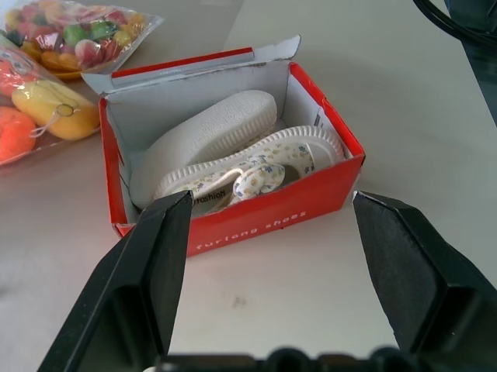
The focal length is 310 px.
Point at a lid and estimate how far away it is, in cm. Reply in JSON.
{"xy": [104, 84], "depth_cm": 26.1}
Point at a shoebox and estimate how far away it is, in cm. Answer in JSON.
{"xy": [147, 100], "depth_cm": 27.0}
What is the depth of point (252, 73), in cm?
28.8
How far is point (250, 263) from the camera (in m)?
0.25
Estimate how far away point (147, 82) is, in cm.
26.7
